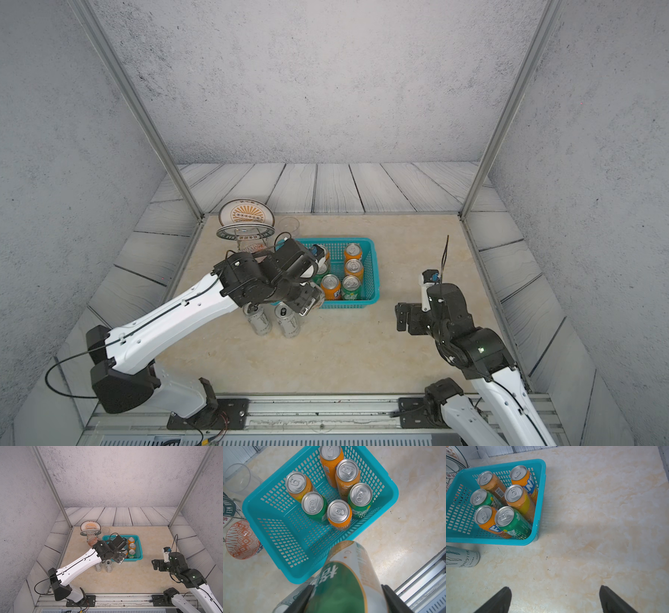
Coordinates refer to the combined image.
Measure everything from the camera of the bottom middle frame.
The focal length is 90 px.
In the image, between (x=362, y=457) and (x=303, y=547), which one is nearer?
(x=362, y=457)

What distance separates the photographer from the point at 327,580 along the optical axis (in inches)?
2.95

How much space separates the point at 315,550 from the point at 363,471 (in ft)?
0.93

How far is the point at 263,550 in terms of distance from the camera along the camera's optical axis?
1.232 feet

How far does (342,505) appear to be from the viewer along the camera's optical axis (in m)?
0.23

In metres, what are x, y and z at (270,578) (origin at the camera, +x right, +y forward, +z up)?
(-0.231, 0.361, -0.167)

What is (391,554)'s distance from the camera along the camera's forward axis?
0.30 meters

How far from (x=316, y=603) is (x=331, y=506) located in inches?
7.66

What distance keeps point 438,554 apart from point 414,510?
16.2cm

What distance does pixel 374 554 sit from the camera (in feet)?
1.02

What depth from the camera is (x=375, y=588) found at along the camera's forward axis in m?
0.07

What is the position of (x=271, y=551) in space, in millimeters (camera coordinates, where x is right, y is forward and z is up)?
(-159, 257, -53)

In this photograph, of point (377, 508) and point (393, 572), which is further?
point (393, 572)

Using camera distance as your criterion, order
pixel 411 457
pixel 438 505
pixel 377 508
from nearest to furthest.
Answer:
pixel 377 508
pixel 438 505
pixel 411 457

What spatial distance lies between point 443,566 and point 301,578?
0.45m

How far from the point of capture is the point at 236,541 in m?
0.36

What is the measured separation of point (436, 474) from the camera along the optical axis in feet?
0.99
